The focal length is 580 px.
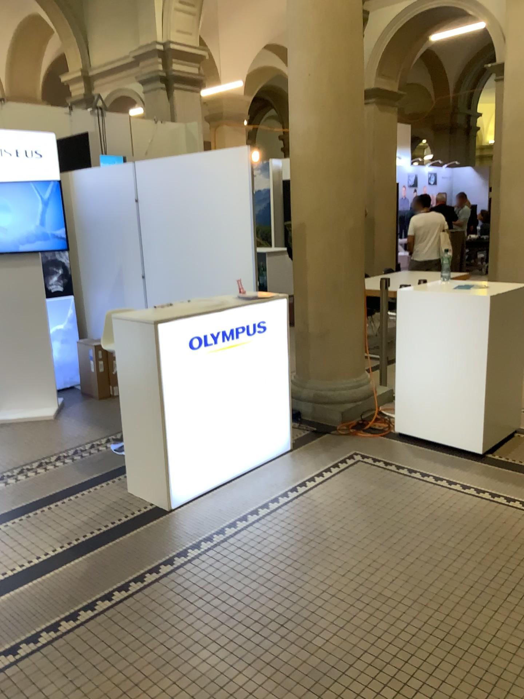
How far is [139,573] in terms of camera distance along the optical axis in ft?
8.26

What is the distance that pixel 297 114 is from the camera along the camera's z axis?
398 cm

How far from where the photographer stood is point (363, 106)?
411 centimetres

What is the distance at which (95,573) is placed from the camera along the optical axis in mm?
2535

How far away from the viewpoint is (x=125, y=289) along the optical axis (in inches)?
192

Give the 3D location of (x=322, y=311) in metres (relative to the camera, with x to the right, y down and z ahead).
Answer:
(0.43, -0.26, 4.28)

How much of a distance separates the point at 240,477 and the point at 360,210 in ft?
6.87

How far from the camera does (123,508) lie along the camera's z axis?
3.11m

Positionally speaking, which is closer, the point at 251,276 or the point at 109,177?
the point at 251,276

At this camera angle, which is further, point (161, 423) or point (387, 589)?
point (161, 423)

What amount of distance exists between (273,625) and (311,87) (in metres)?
3.29

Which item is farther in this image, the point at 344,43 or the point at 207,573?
the point at 344,43

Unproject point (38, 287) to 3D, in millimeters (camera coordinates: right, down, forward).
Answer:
(-1763, -476, 4578)

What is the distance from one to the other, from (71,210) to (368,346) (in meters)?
2.55

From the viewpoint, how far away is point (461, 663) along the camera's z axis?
1971 mm

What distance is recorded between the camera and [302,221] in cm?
414

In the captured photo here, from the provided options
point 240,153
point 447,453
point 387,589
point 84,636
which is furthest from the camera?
point 240,153

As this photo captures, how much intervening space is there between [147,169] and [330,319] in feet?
6.01

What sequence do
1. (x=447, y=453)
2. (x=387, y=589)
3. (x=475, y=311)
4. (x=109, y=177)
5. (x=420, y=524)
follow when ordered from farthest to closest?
(x=109, y=177) > (x=447, y=453) > (x=475, y=311) > (x=420, y=524) > (x=387, y=589)

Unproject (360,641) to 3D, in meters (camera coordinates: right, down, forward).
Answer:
(0.35, 1.05, 2.08)

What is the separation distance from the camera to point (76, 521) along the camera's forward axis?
9.81ft

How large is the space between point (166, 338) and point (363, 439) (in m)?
1.68

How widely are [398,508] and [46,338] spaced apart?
310cm
